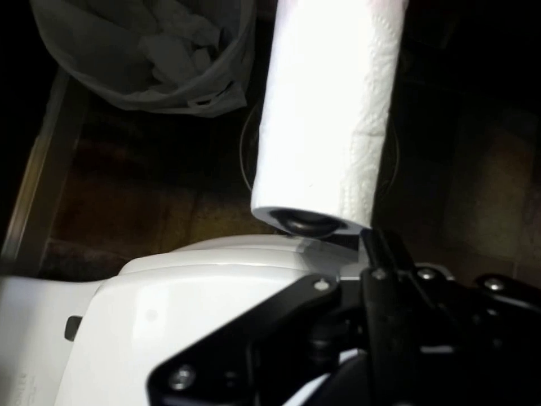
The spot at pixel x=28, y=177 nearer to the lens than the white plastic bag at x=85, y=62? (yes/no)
No
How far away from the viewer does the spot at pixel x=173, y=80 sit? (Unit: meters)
0.705 m
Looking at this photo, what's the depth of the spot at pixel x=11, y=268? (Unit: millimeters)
736 mm
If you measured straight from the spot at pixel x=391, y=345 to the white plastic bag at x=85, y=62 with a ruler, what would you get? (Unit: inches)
24.0 in
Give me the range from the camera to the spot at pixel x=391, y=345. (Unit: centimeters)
8.6 cm
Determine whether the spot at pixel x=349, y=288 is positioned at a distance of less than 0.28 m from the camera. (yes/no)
Yes
